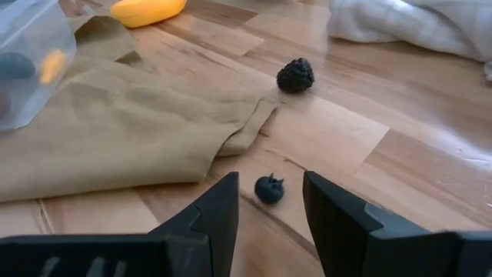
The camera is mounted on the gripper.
Compared with the spot now at the image centre, does the paper bag near [115, 131] slip out of the picture later or earlier when the camera turns right?

earlier

Is the paper bag near [115, 131] farther from the left or right edge of the photo?

right

